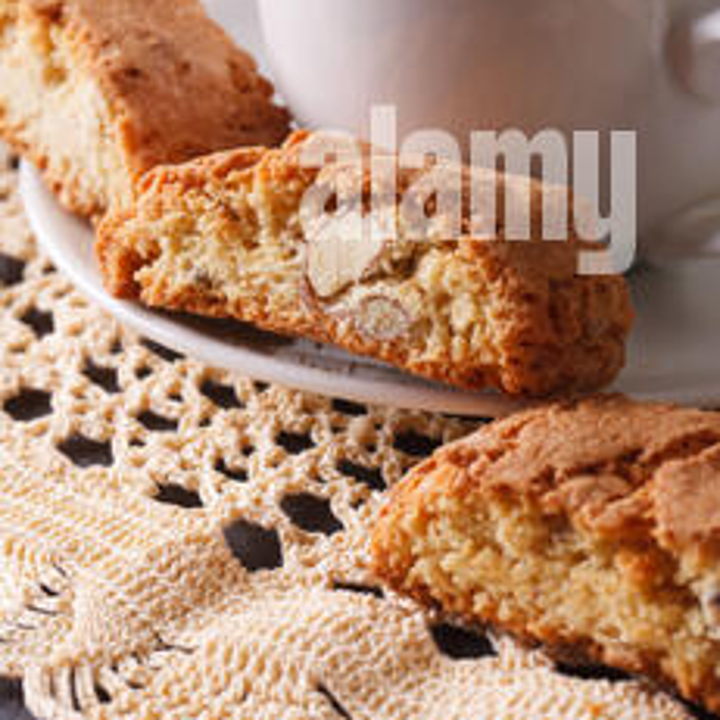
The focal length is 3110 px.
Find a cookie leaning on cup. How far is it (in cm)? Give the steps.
Pixel: (366, 266)
Edge pixels: (110, 216), (628, 328)
Span in the image = √((628 - 110)² + (328 - 216)²) = 530 px
Actual span ≈ 6.9 cm
Distance = focal length · actual span / span in the image = 3110 · 6.9 / 530 = 40.5 cm
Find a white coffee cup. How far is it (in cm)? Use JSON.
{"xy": [587, 17], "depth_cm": 42.2}
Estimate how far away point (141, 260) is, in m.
0.42
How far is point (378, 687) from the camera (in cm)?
38.3
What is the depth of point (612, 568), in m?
0.38
